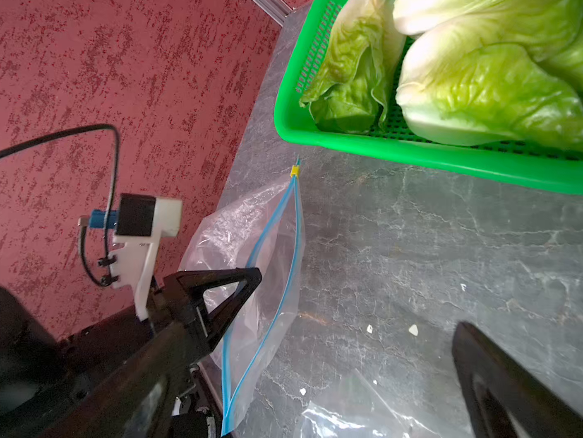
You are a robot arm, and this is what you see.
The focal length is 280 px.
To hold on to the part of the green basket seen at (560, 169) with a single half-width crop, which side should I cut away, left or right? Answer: left
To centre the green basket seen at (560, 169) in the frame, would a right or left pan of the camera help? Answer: right
